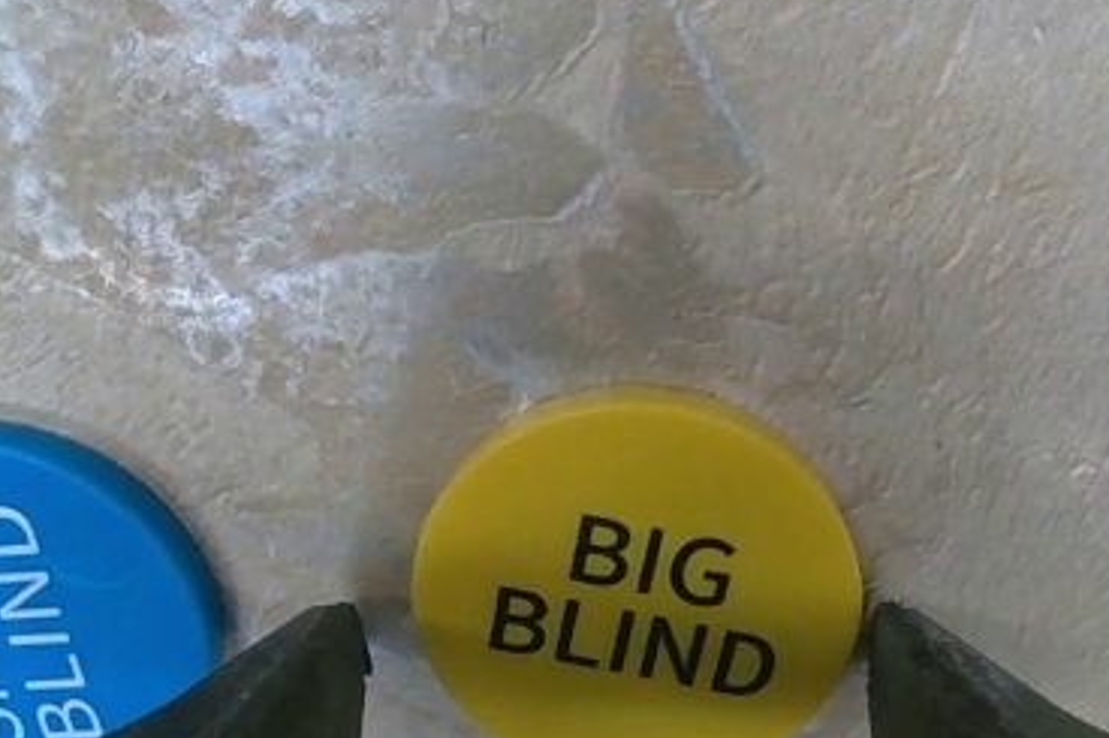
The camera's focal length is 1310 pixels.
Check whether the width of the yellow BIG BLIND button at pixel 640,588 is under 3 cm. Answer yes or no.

No.

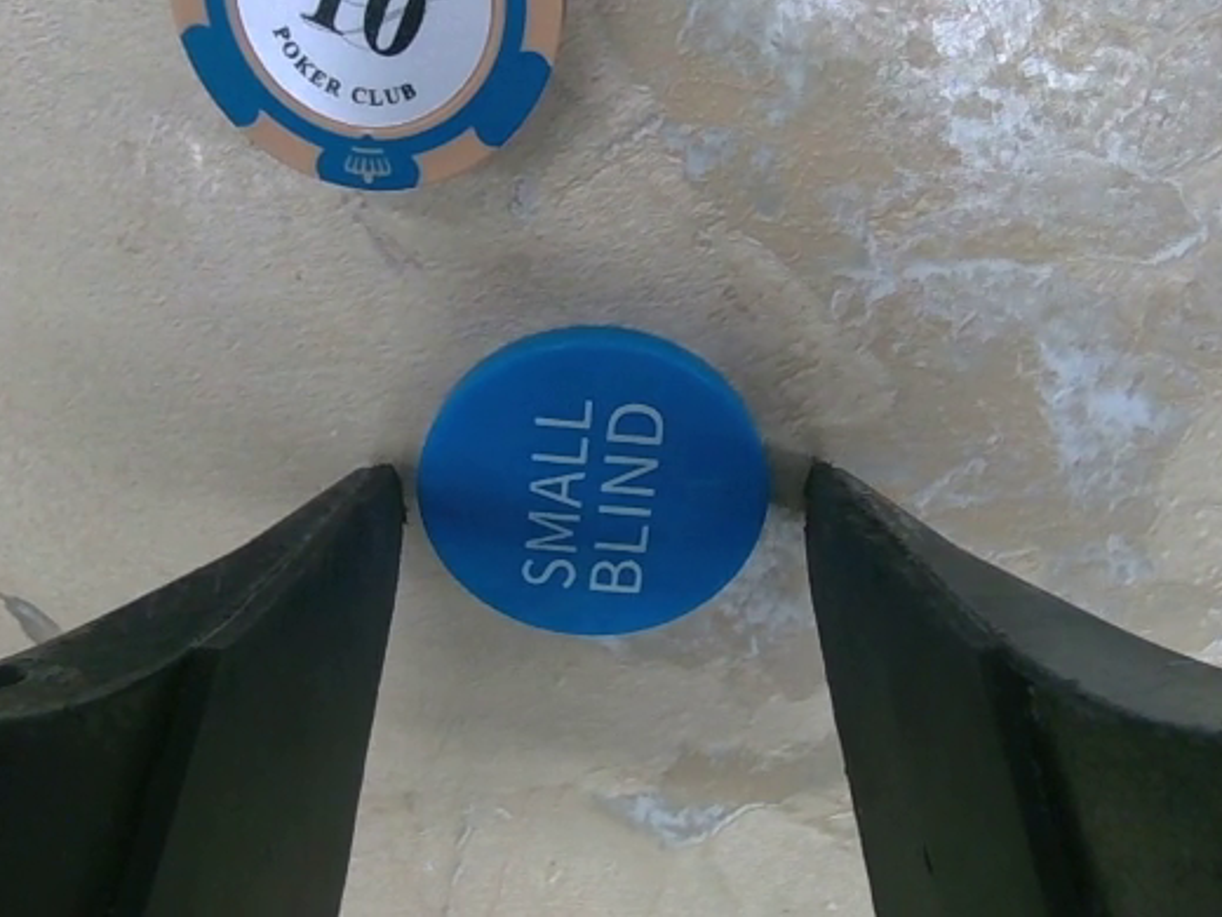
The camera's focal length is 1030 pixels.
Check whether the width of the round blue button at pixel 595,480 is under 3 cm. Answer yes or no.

No.

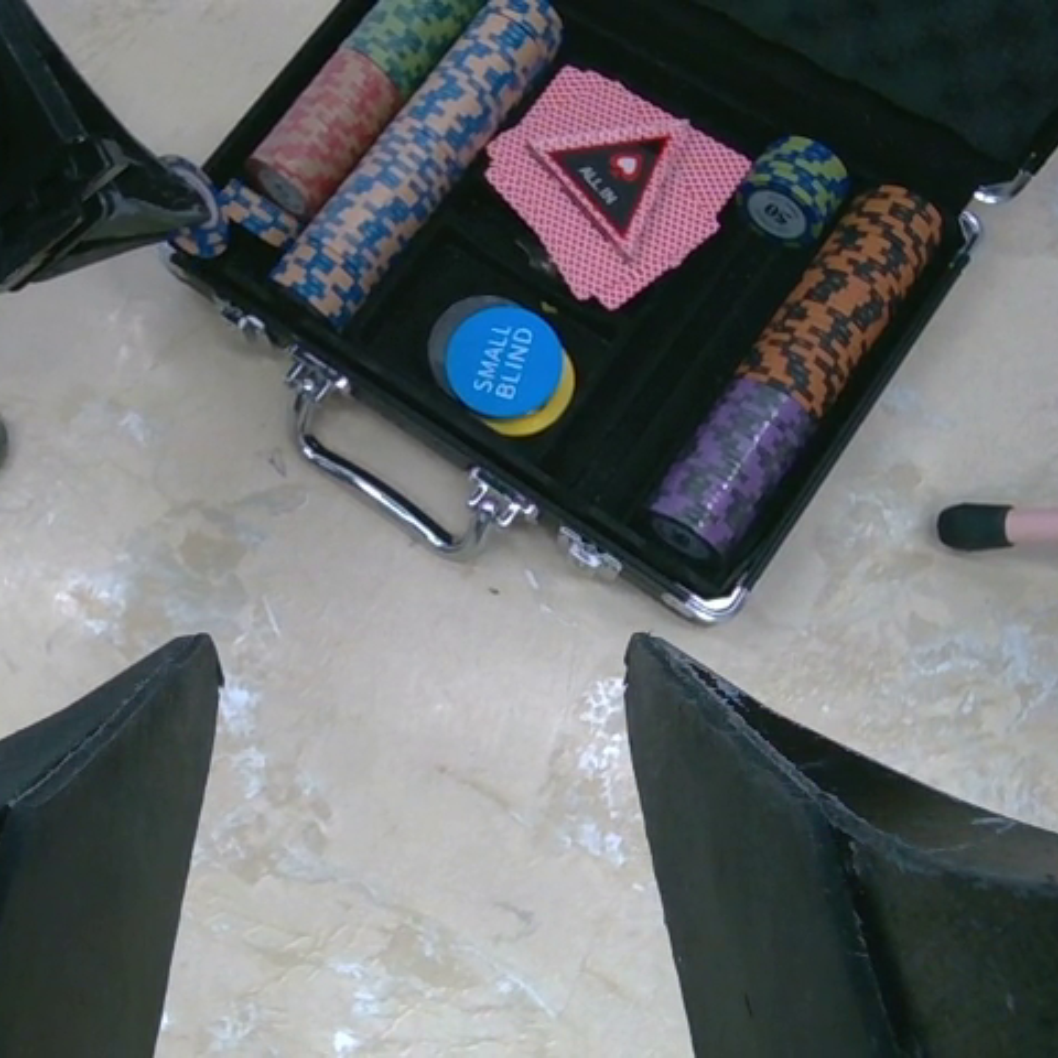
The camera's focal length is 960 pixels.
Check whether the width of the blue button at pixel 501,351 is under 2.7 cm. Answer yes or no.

No.

